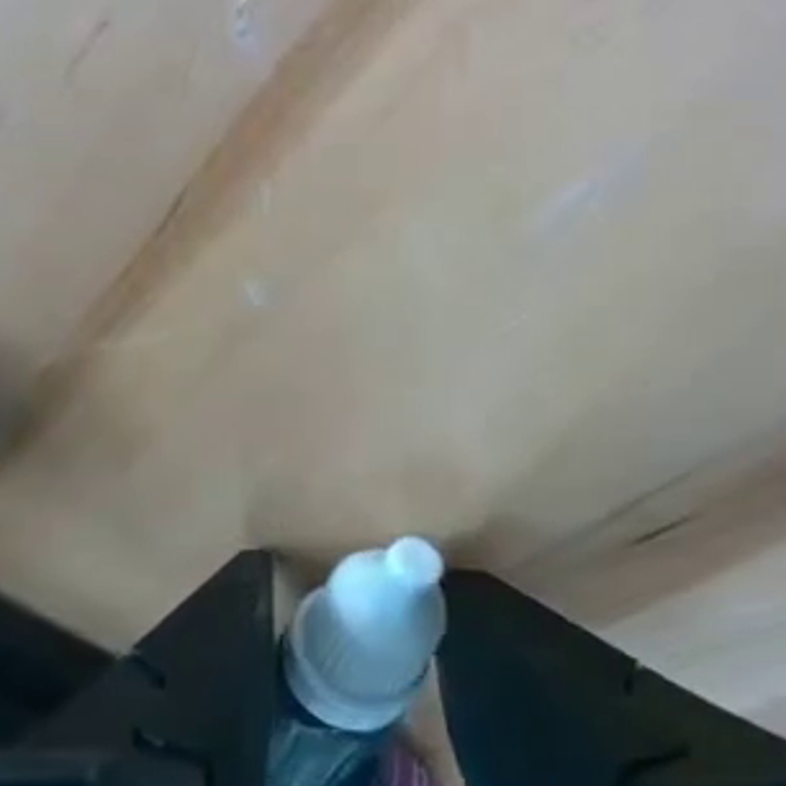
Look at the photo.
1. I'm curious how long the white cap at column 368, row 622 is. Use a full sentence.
Along its longest axis, the white cap at column 368, row 622 measures 2.4 centimetres.
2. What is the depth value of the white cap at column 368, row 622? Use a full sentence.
The white cap at column 368, row 622 sits 9.7 centimetres from the camera.
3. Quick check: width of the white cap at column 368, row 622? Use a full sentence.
The real-world width of the white cap at column 368, row 622 is close to 1.6 centimetres.
